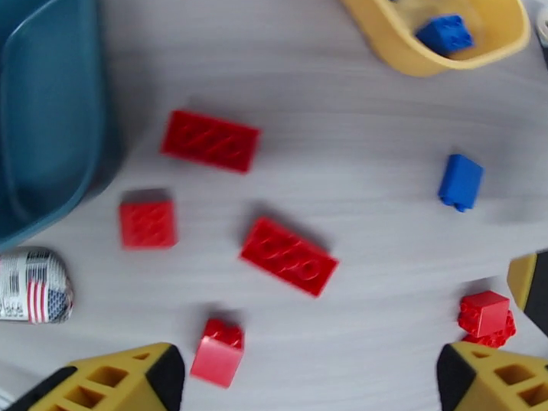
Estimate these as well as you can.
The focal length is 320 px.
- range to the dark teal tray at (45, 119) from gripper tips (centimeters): 28.1
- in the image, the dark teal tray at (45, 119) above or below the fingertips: above
